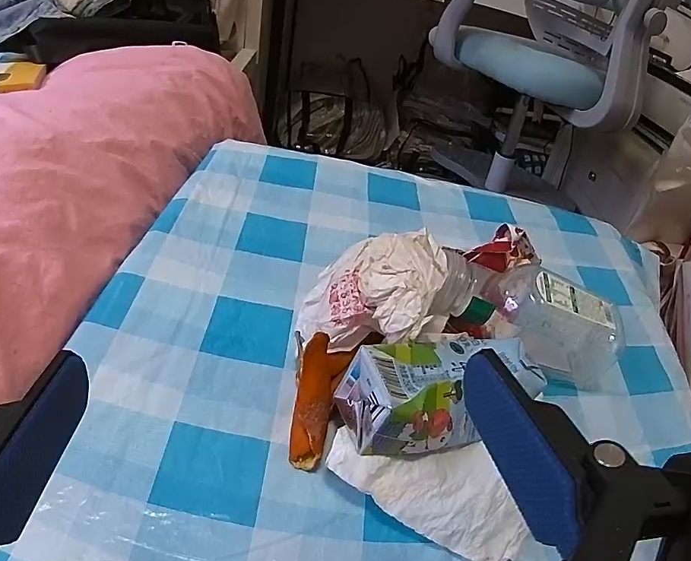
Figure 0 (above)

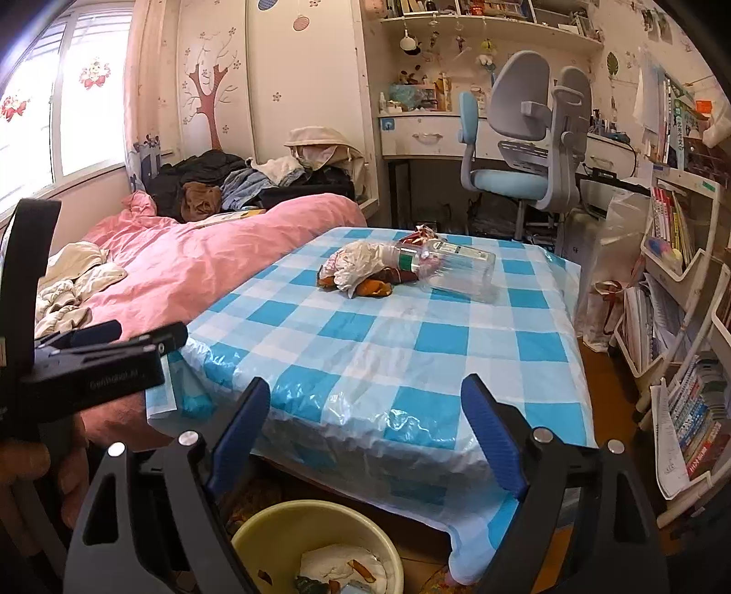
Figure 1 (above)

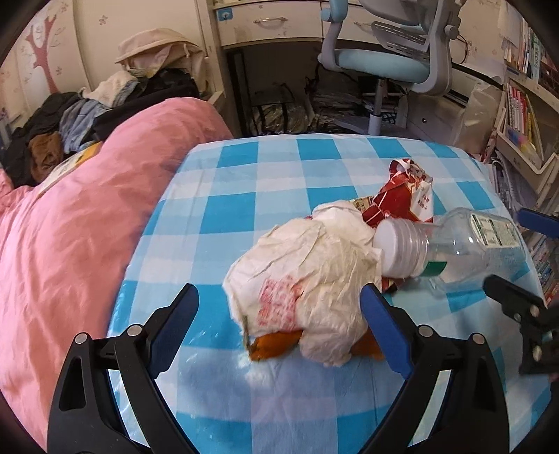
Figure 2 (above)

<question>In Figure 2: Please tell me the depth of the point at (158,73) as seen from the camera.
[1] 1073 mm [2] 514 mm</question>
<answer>2</answer>
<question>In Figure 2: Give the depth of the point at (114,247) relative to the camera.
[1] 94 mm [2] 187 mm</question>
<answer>2</answer>
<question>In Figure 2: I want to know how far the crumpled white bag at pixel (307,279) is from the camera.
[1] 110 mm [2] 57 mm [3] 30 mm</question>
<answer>1</answer>
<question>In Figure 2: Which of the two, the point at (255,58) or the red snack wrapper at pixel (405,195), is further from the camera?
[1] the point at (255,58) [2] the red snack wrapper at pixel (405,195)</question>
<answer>1</answer>
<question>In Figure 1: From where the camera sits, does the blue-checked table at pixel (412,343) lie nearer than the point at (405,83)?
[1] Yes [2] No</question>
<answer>1</answer>
